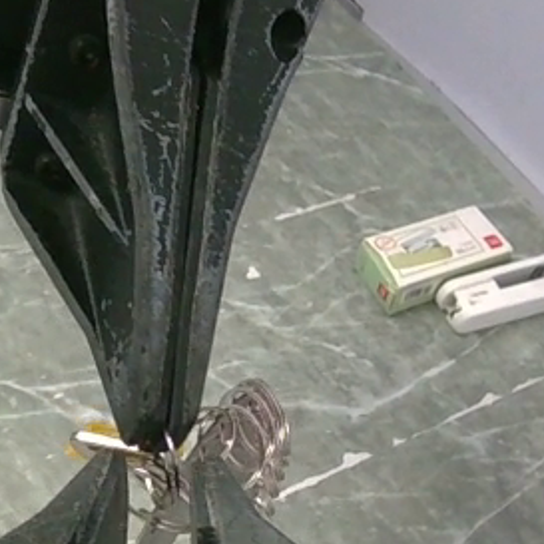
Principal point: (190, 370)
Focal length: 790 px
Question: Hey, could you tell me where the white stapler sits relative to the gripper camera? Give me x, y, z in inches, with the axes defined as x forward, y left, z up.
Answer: (24.2, -10.3, 2.6)

